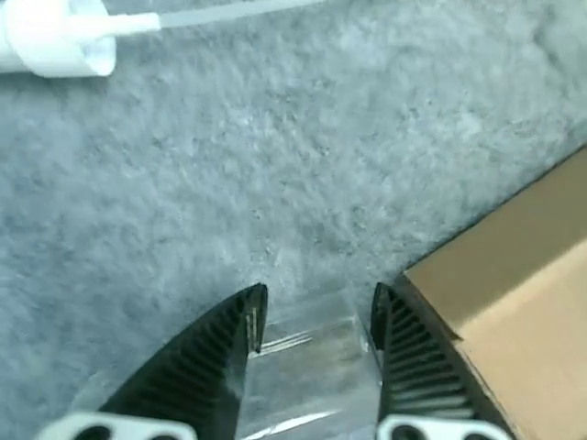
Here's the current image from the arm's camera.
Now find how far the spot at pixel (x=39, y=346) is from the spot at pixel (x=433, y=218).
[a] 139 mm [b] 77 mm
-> [a] 139 mm
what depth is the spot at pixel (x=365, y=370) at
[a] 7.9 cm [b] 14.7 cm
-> [b] 14.7 cm
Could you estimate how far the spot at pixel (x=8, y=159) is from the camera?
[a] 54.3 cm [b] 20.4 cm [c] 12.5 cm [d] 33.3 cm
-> [c] 12.5 cm
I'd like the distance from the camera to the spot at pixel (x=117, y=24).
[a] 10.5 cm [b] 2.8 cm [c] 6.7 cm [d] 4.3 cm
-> [a] 10.5 cm
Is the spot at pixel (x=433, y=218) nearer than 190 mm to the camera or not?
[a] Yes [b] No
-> [a] Yes
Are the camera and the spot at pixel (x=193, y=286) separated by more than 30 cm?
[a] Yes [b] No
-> [b] No
